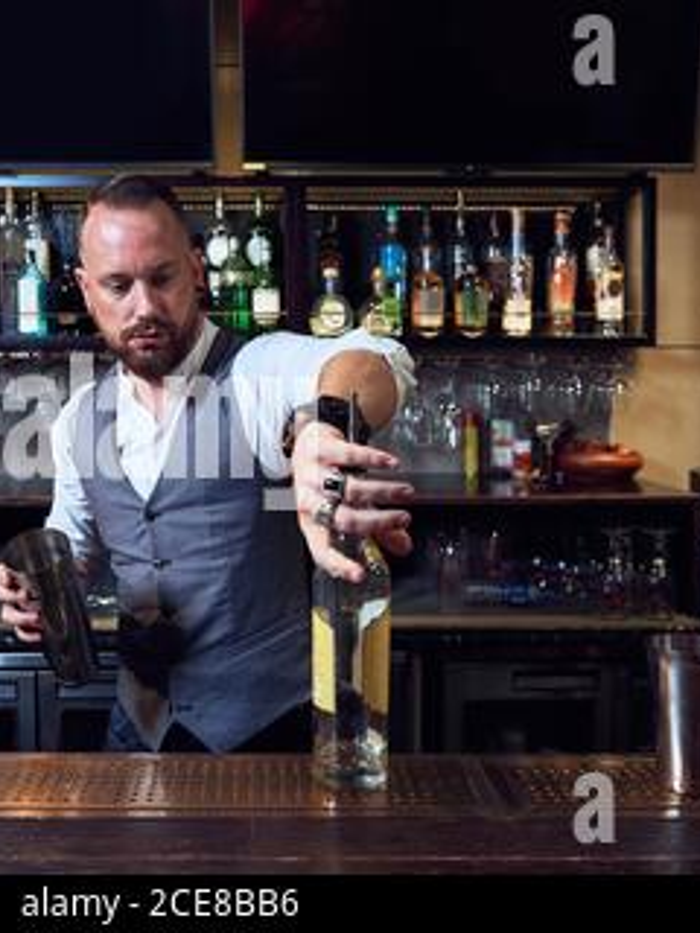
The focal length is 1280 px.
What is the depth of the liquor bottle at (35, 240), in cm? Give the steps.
Endpoints: (37, 193), (45, 278)
Real span ≈ 23.7 cm
Span in the image = √((45 - 37)² + (278 - 193)²) = 85 px
Distance = focal length · real span / span in the image = 1280 · 23.7 / 85 = 356.9 cm
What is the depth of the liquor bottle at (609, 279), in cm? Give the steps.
Endpoints: (610, 223), (609, 335)
Real span ≈ 30.2 cm
Span in the image = √((610 - 609)² + (335 - 223)²) = 112 px
Distance = focal length · real span / span in the image = 1280 · 30.2 / 112 = 345.1 cm
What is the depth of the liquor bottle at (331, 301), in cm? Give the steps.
Endpoints: (330, 266), (330, 336)
Real span ≈ 19.2 cm
Span in the image = 336 - 266 = 70 px
Distance = focal length · real span / span in the image = 1280 · 19.2 / 70 = 351.1 cm
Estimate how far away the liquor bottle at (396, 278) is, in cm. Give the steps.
Endpoints: (388, 204), (400, 335)
Real span ≈ 36.1 cm
Span in the image = √((400 - 388)² + (335 - 204)²) = 132 px
Distance = focal length · real span / span in the image = 1280 · 36.1 / 132 = 350.1 cm
